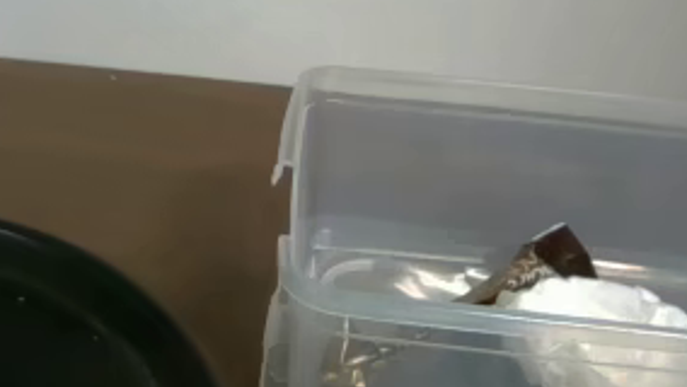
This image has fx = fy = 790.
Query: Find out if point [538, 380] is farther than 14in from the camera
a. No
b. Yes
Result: a
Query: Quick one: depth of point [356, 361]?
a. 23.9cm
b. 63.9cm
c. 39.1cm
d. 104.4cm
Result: a
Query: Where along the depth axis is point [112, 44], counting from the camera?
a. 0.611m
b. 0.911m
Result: a
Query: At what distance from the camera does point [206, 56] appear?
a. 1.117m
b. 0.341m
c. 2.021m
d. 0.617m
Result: d
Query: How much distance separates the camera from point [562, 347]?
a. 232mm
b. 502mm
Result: a
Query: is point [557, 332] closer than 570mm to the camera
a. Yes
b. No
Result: a
